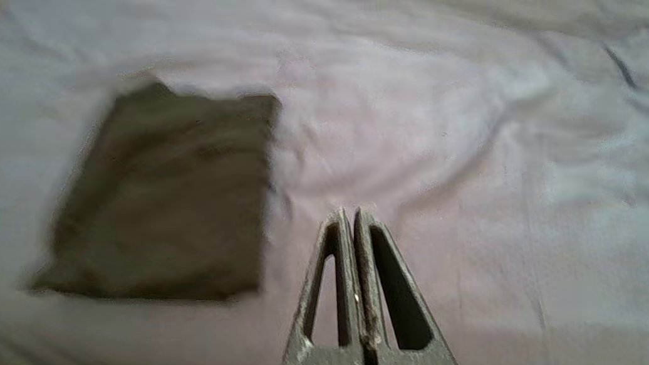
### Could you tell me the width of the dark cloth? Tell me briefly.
About 213mm across.

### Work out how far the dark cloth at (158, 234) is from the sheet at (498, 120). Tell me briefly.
Looks like 470mm.

